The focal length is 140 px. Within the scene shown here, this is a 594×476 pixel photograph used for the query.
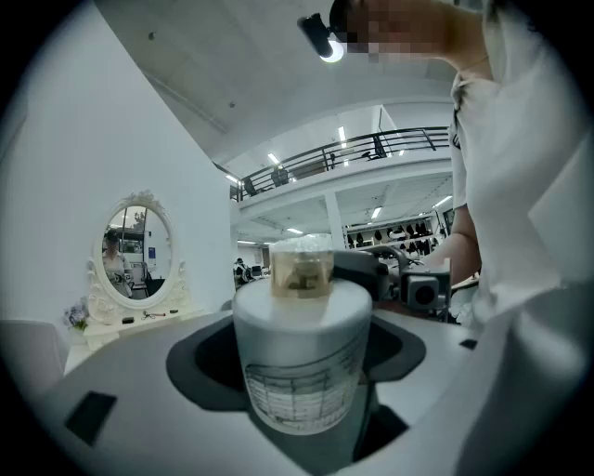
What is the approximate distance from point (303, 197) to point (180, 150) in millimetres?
2515

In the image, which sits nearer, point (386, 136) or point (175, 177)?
point (175, 177)

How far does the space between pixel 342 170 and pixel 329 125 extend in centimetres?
237.4

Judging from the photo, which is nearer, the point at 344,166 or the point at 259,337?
the point at 259,337

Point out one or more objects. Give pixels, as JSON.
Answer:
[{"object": "clear cap", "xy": [303, 266]}]

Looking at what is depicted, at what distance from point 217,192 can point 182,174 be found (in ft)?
1.310

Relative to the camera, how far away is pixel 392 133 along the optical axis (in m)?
2.599

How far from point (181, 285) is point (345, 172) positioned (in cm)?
319.7

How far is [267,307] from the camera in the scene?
7.4cm

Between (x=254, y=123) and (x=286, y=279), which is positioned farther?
(x=254, y=123)

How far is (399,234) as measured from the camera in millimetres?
2466

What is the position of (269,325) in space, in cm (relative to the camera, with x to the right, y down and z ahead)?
(-1.4, 4.3, 6.2)

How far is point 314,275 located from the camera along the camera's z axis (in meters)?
0.078

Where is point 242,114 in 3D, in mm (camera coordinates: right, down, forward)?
(-1631, -3674, 3186)

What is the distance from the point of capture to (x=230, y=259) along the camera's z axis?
1265 millimetres

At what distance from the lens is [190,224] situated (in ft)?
2.973

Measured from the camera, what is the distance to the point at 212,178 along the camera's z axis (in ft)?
3.858

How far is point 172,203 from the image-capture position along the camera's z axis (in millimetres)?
764
